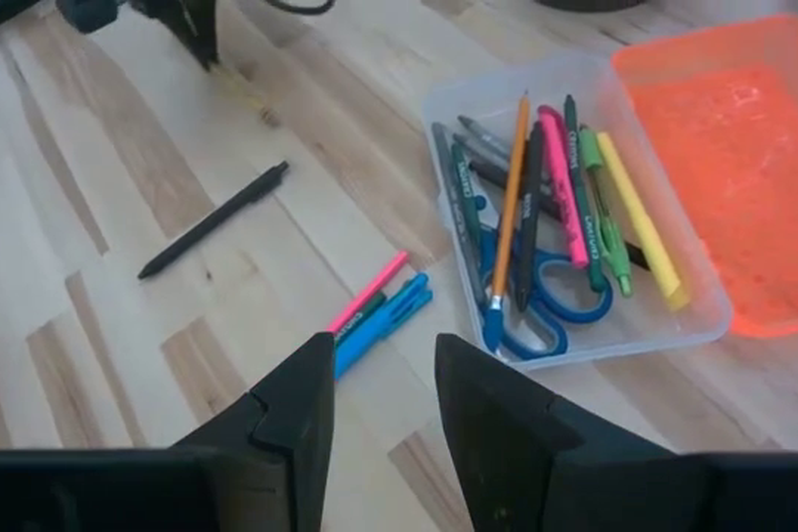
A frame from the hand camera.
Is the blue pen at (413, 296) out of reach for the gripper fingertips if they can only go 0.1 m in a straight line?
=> yes
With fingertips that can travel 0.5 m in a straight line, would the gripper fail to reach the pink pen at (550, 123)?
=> no
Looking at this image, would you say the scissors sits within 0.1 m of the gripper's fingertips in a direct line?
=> no
